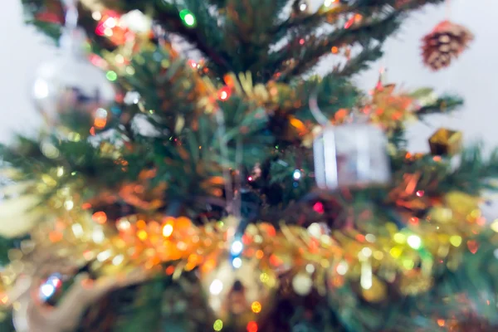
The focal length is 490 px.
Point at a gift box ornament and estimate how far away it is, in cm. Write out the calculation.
Pixel: (446, 142)
Endpoints: (429, 144), (461, 139)
Size in pixels = sqrt((461 - 429)^2 + (144 - 139)^2) = 32 px
Real size: about 3.1 cm
Distance from the camera = focal length * real size / size in pixels = 490 * 3.1 / 32 = 47.5 cm
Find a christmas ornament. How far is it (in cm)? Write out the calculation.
Pixel: (349, 153)
Endpoints: (310, 109), (388, 182)
Size in pixels = sqrt((388 - 310)^2 + (182 - 109)^2) = 107 px
Real size: about 8.0 cm
Distance from the camera = focal length * real size / size in pixels = 490 * 8.0 / 107 = 36.6 cm
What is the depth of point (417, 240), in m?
0.310
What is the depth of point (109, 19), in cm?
44.7
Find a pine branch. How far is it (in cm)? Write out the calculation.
Pixel: (331, 41)
Endpoints: (275, 65), (399, 21)
Size in pixels = sqrt((399 - 275)^2 + (65 - 21)^2) = 132 px
Real size: about 13.1 cm
Distance from the camera = focal length * real size / size in pixels = 490 * 13.1 / 132 = 48.6 cm
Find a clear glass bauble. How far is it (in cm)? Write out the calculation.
Pixel: (71, 84)
Endpoints: (70, 116), (73, 30)
Size in pixels = sqrt((73 - 70)^2 + (116 - 30)^2) = 86 px
Real size: about 6.6 cm
Distance from the camera = focal length * real size / size in pixels = 490 * 6.6 / 86 = 37.6 cm
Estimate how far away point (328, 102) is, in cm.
39.3
